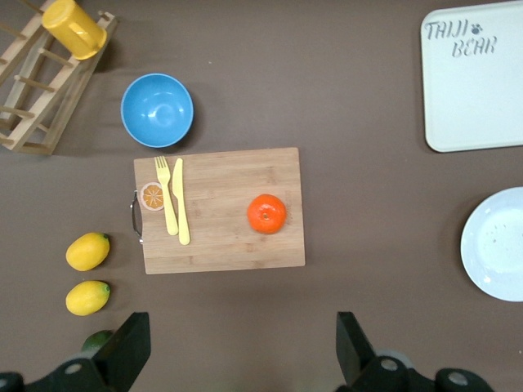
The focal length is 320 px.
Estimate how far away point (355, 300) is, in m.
0.651
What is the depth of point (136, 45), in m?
0.617
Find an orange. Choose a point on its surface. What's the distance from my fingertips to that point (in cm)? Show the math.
Where the fingertips would meet: pixel (244, 319), depth ≈ 16.4 cm
Orange: pixel (265, 211), depth ≈ 57.3 cm
Ahead = object depth − fingertip depth = 57.3 − 16.4 = 40.9 cm
Right of the fingertips ≈ 1.4 cm
Down from the fingertips ≈ -4.0 cm
Distance = √(ahead² + right² + down²) = √(40.9² + 1.4² + (-4.0)²) = 41.1 cm
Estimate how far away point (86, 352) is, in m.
0.613
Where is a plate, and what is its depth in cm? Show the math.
Location: (493, 232)
Edges: (491, 195), (491, 296)
Size in the image = 296 − 195 = 101 px
Actual size ≈ 20.2 cm
Distance = focal length × actual size / size in the image = 320 × 20.2 / 101 = 64.0 cm
